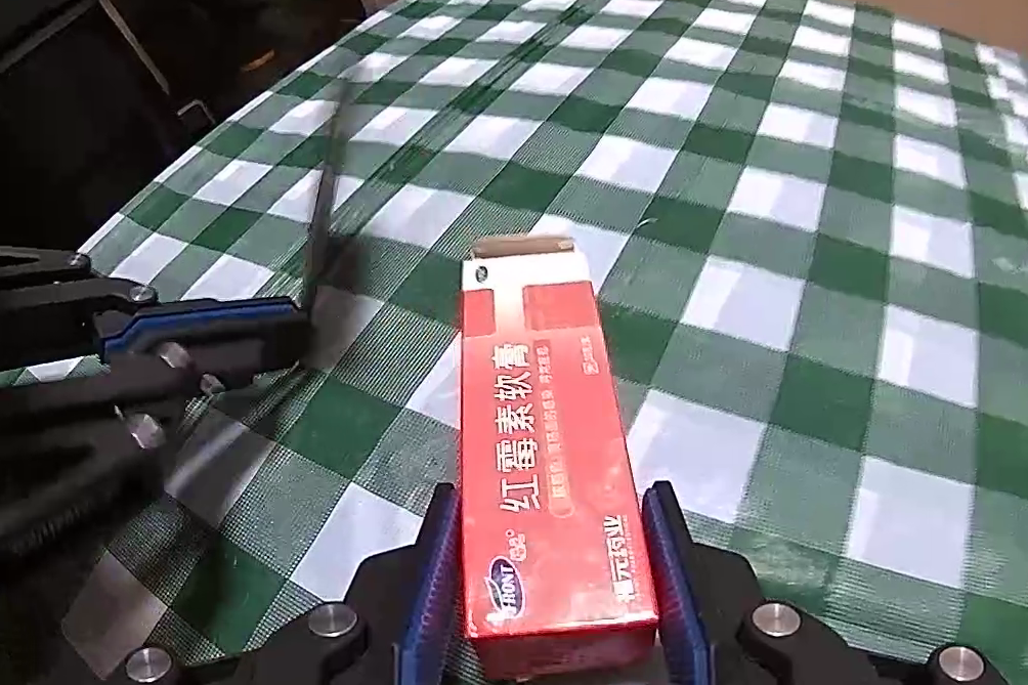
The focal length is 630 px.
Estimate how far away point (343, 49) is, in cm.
35.2
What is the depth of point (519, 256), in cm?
17.2
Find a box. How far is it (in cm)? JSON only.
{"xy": [555, 568], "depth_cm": 10.7}
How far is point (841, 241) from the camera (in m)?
0.20
